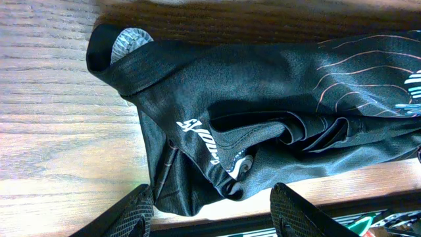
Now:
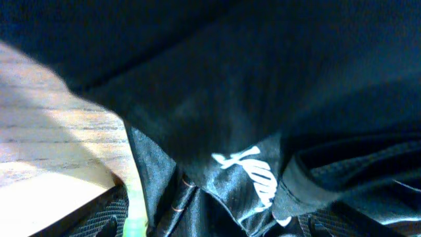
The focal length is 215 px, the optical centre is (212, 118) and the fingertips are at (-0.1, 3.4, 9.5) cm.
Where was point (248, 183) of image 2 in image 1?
[203, 144]
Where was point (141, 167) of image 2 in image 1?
[146, 136]
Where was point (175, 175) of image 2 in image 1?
[166, 144]
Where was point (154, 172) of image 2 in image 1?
[154, 142]
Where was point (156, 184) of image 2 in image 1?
[155, 151]
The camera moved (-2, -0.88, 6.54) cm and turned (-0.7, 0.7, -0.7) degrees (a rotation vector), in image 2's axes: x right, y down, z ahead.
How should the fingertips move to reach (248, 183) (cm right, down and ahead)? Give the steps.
In image 1: (203, 144)
Lens distortion: small
Without the rotation = (203, 144) rotated by (0.7, -0.7, 0.7) degrees = (200, 141)
Parallax in x = 200 - 248 = -48 px
Pixels from centre = 200 - 212 = -12 px
Depth = (focal length × move right - pixels from centre × move ahead) / parallax = (215 × (-2) - (-12) × 6.54) / (-48) = (-430 - (-78.48)) / (-48) = -351.52 / (-48) = 7.3 cm
Right of the camera = (x - centre x) × depth / focal length = (248 - 212) × 7.3 / 215 = 1.2 cm
Down from the camera = (y - centre y) × depth / focal length = (183 - 118) × 7.3 / 215 = 2.2 cm
Offset = (right, down, depth) - fingertips = (1.2, 2.2, 7.3) - (-0.1, 3.4, 9.5) = (1.3, -1.2, -2.2) cm
Is that point where the fingertips would close? no
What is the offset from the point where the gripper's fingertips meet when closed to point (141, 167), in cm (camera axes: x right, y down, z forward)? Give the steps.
In image 1: (146, 136)
Lens distortion: small
Without the rotation = (146, 136) rotated by (0.7, -0.7, 0.7) degrees = (143, 133)
Parallax in y = 133 - 167 = -34 px
Pixels from centre = 133 - 118 = 15 px
Depth = (focal length × move down - pixels from centre × move ahead) / parallax = (215 × (-0.88) - 15 × 6.54) / (-34) = (-189.2 - 98.1) / (-34) = -287.3 / (-34) = 8.5 cm
Right of the camera = (x - centre x) × depth / focal length = (141 - 212) × 8.5 / 215 = -2.8 cm
Down from the camera = (y - centre y) × depth / focal length = (167 - 118) × 8.5 / 215 = 1.9 cm
Offset = (right, down, depth) - fingertips = (-2.8, 1.9, 8.5) - (-0.1, 3.4, 9.5) = (-2.7, -1.5, -1.0) cm
Is that point where the fingertips would close? maybe
